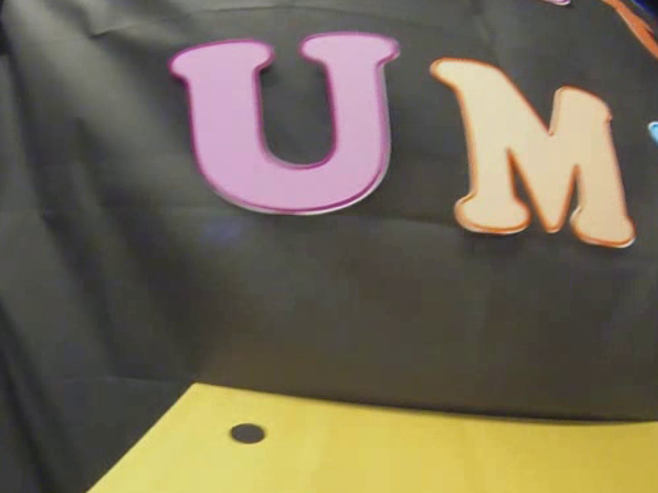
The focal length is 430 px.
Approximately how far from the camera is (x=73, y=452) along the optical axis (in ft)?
1.944

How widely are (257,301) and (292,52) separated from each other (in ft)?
1.378

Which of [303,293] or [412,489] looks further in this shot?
[303,293]

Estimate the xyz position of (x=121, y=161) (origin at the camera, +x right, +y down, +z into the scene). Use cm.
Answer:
(-29.5, -15.9, 57.3)

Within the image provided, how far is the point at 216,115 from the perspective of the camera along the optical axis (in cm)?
56.6

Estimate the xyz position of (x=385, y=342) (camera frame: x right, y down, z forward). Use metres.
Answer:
(0.088, 0.151, 0.606)

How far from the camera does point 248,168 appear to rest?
57.5 centimetres

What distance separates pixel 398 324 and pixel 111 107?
0.561m

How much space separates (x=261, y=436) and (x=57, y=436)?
431 mm

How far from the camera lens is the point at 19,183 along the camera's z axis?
56.5 cm

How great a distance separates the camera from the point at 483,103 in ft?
1.841

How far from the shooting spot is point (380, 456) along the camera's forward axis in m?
0.486

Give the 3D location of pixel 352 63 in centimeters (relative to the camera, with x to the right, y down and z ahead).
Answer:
(5.8, -29.2, 55.3)

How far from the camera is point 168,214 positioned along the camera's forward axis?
585mm

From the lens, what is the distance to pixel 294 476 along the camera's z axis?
0.427m

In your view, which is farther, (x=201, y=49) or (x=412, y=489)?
(x=201, y=49)

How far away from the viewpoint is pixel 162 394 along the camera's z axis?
62.7 cm

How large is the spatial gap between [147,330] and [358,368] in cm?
34.1

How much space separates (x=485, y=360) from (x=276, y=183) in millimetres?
422

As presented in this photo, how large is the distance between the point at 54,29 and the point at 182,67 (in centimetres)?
27.3
